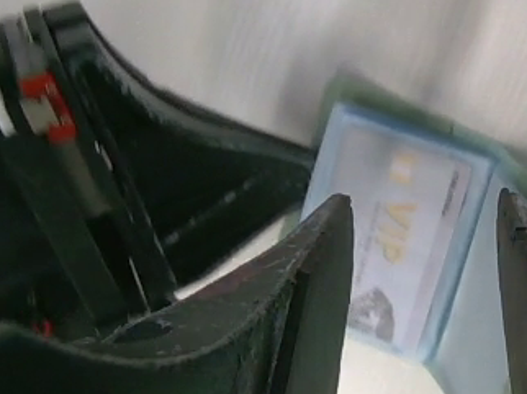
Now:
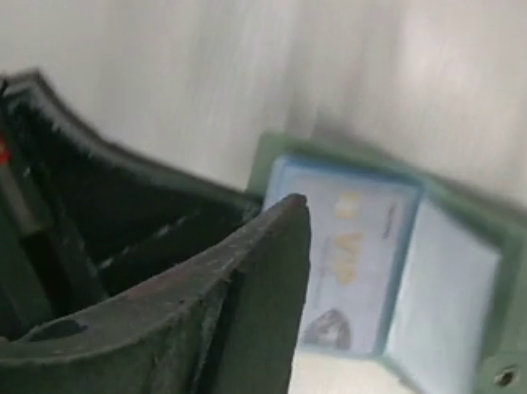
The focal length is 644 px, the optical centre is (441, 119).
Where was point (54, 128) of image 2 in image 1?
moved
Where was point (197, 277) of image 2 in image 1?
on the gripper
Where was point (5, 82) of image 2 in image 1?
moved
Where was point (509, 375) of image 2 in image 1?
out of view
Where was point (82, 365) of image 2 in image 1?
on the gripper
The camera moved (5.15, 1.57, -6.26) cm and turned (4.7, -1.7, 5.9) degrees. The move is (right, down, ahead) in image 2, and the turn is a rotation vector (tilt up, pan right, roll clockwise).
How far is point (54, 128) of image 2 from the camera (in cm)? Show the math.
Same point in image 1: it moved, so can't triangulate
Estimated depth ≈ 24.0 cm
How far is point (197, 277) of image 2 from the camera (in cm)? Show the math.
Same point in image 1: it moves with the camera, so can't triangulate
Estimated depth ≈ 9.4 cm
